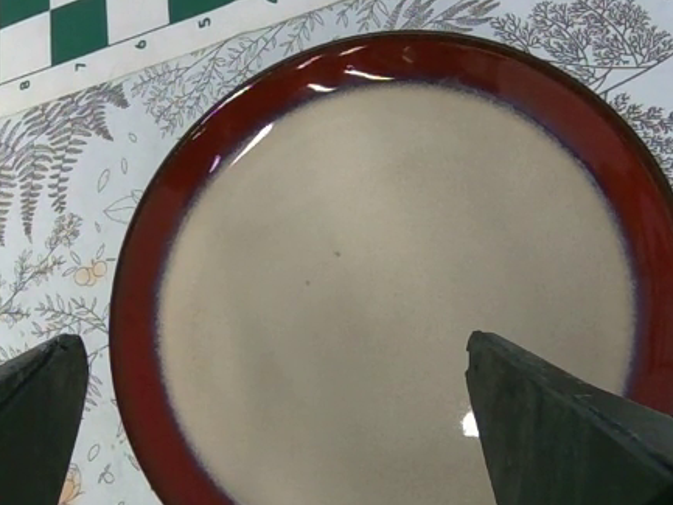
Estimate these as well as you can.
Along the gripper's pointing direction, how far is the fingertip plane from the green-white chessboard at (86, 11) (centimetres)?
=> 26.3 centimetres
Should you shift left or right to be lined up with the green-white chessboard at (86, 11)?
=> left
